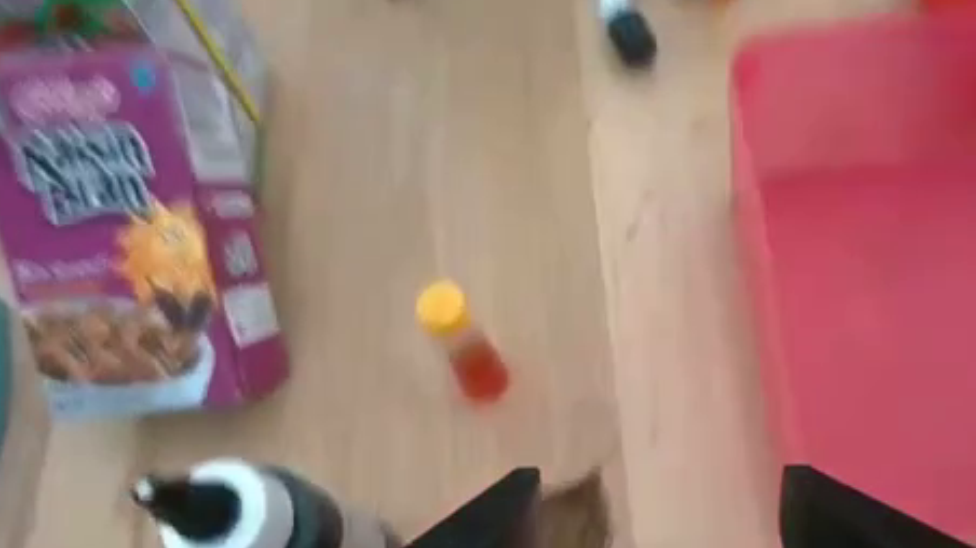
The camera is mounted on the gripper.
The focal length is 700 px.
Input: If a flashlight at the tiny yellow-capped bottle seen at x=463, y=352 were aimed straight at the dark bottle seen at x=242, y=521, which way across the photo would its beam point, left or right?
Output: left
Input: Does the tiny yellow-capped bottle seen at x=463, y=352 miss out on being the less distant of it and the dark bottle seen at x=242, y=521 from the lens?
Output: yes
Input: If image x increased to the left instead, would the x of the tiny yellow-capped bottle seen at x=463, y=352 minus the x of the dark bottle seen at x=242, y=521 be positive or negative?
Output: negative
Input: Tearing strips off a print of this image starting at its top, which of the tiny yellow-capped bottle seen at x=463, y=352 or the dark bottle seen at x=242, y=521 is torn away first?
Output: the tiny yellow-capped bottle
